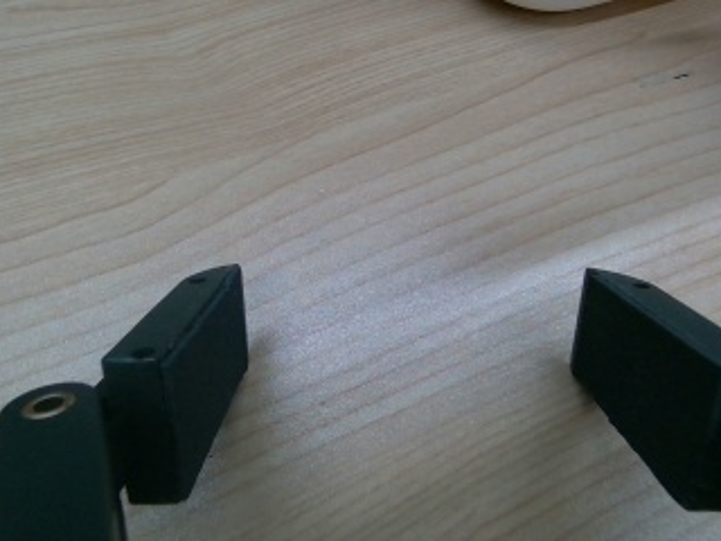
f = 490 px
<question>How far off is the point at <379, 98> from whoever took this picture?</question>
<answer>14.6cm</answer>
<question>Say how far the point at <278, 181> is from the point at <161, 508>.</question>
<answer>8.1cm</answer>
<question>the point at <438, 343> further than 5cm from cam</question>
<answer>yep</answer>
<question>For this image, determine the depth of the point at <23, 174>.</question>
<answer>13.3cm</answer>
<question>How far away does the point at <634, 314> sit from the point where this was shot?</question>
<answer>7.3cm</answer>
